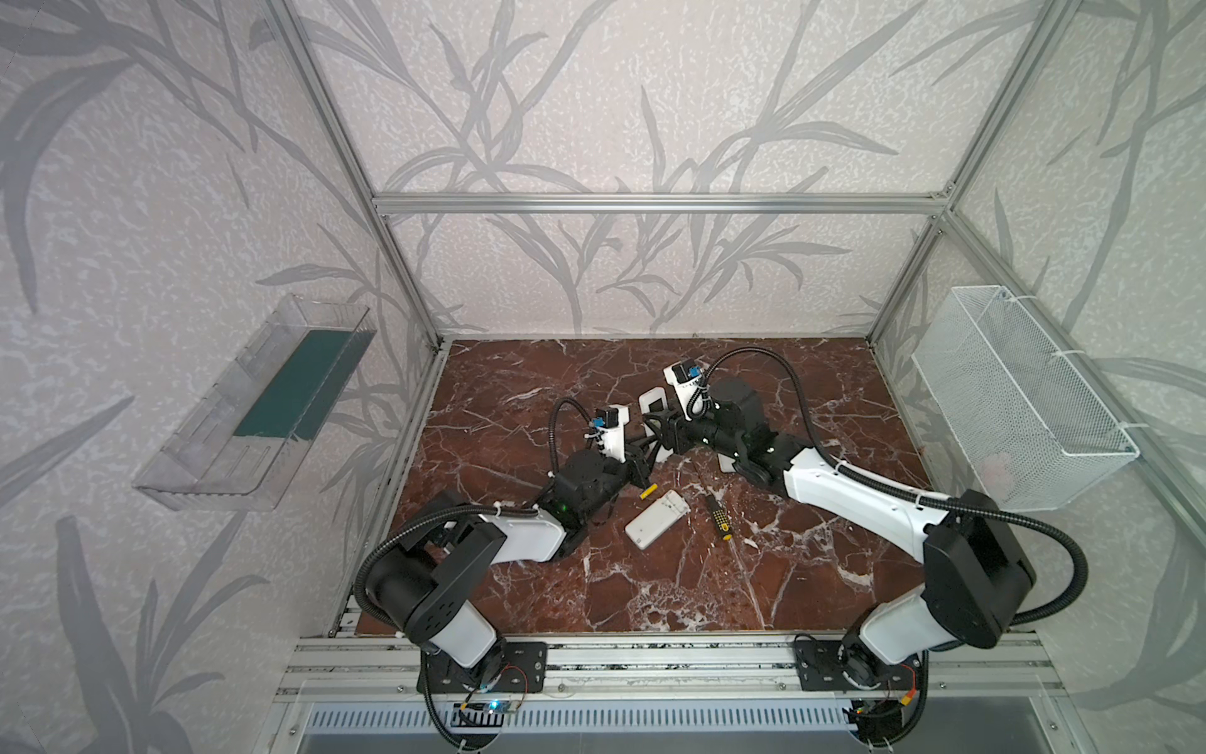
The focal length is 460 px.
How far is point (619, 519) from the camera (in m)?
0.927
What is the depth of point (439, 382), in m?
1.162
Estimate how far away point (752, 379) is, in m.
1.170
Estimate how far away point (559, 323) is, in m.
1.265
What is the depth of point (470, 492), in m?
0.959
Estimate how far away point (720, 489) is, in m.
0.969
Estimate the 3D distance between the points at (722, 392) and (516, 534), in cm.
33.1
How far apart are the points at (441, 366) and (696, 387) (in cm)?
77.8
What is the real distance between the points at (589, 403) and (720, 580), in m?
0.486
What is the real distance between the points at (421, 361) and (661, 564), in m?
0.824
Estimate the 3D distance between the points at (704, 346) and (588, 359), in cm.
31.2
